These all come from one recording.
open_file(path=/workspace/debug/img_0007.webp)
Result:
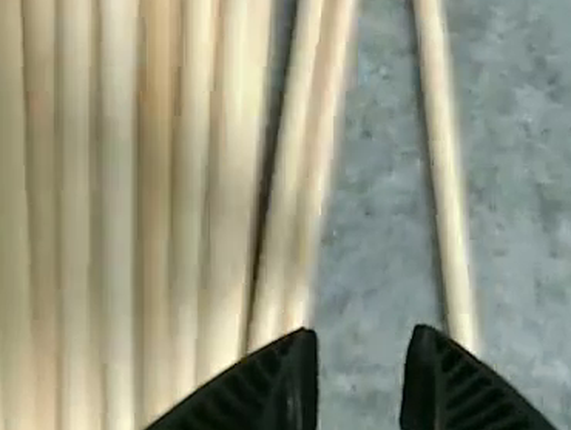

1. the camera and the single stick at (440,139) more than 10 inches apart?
No.
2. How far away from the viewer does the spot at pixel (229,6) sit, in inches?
5.6 inches.
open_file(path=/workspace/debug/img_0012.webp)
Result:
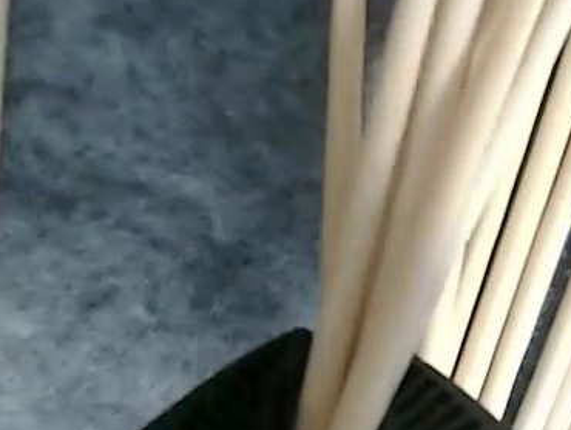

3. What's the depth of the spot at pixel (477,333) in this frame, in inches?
5.4 inches.
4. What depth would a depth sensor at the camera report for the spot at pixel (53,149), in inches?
5.2 inches.
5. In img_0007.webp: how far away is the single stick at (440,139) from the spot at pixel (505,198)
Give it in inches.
0.9 inches.
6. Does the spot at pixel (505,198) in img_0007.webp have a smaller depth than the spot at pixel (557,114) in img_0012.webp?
No.
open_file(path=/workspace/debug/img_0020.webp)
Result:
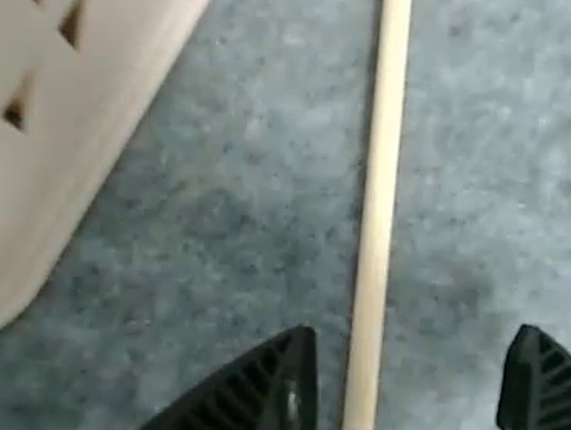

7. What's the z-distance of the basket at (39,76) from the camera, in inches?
4.5 inches.
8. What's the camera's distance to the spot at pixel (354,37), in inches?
5.5 inches.
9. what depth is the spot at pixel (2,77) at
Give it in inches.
4.2 inches.
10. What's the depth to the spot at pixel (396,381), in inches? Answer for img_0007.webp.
6.2 inches.
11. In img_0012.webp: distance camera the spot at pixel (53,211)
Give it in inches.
5.2 inches.
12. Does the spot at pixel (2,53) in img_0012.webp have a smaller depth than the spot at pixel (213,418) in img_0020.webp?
No.
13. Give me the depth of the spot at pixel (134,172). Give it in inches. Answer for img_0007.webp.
5.5 inches.
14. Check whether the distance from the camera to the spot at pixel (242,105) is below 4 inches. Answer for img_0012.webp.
No.
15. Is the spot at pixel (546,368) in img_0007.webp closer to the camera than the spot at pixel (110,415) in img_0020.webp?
No.
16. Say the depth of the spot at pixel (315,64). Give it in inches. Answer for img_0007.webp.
5.8 inches.
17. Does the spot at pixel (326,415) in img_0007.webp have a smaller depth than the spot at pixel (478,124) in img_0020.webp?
No.
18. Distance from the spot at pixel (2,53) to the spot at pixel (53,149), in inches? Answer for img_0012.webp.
0.7 inches.
